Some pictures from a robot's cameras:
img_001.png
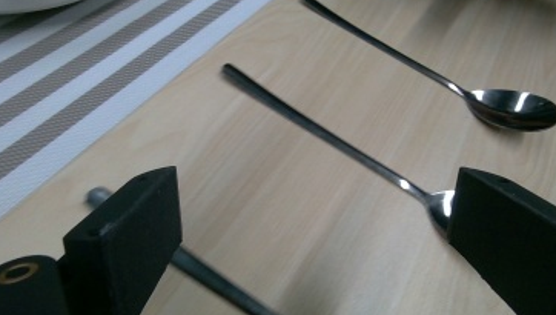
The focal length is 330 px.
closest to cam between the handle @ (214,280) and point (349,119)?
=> the handle @ (214,280)
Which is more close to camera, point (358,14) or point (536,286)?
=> point (536,286)
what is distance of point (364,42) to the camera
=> 9.2 inches
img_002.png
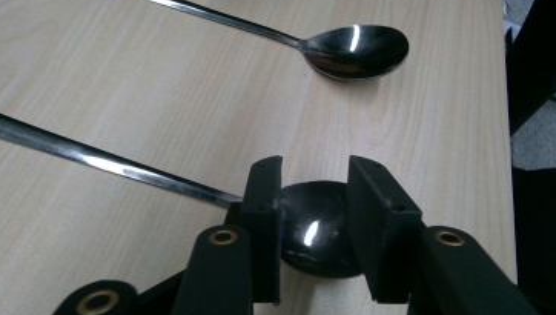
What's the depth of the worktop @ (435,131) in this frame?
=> 6.4 inches
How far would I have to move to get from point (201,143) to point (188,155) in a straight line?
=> 0.3 inches
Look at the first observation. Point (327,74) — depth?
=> 8.3 inches
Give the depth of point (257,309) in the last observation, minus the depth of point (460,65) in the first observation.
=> -4.7 inches
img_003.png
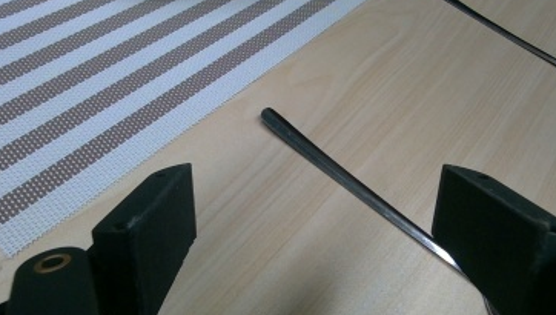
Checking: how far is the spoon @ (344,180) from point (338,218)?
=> 0.8 inches
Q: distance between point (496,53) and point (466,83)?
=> 1.8 inches
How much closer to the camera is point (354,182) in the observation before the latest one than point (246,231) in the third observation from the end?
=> 2.2 inches
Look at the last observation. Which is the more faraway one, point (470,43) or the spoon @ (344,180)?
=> point (470,43)
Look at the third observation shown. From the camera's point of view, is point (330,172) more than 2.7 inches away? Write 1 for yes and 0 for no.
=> 1
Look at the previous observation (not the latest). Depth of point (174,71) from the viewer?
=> 6.3 inches
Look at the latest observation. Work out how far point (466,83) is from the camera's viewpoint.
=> 8.4 inches
